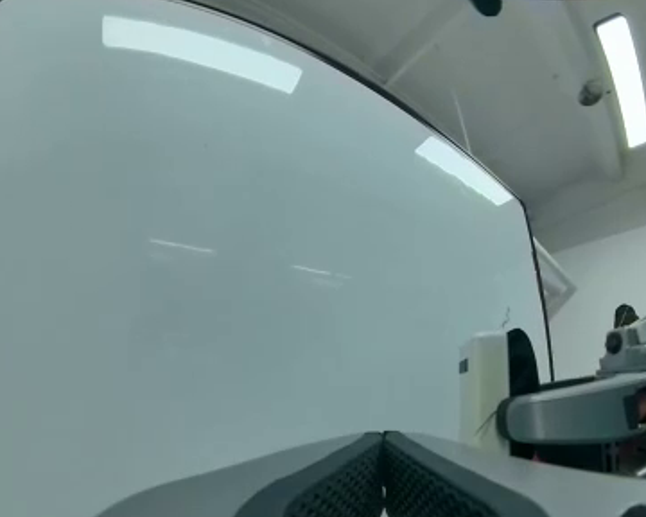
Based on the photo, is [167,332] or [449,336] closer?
[167,332]

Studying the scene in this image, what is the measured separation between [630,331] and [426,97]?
2648mm

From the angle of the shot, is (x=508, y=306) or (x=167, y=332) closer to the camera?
(x=167, y=332)

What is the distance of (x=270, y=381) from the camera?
0.221 metres

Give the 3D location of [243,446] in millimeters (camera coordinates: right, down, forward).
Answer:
(-72, 148, 190)

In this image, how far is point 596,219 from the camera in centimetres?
230.8

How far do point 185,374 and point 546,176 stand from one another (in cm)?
395.8

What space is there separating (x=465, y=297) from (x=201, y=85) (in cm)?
46.8

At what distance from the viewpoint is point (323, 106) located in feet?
1.262

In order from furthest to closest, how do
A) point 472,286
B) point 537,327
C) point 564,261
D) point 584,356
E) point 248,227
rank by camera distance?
point 564,261 > point 584,356 > point 537,327 > point 472,286 > point 248,227

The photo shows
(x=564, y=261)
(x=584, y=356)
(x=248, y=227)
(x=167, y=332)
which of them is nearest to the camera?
(x=167, y=332)

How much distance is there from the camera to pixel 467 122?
2345 millimetres

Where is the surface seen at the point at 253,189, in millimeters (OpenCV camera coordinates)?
(-71, -71, 284)

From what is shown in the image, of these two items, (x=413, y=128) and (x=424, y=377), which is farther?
(x=413, y=128)

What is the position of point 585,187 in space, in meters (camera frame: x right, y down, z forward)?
(3.303, -1.115, 2.515)

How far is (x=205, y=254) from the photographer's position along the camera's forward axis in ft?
0.781

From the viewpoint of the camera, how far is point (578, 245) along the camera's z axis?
2.448m

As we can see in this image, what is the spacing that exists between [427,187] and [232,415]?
435 millimetres

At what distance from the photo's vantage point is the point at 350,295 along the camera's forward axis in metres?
0.292

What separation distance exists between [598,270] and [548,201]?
1.230 metres

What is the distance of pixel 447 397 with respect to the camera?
0.303 meters

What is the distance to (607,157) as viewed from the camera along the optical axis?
6.591 ft

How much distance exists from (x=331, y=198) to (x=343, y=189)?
27 millimetres
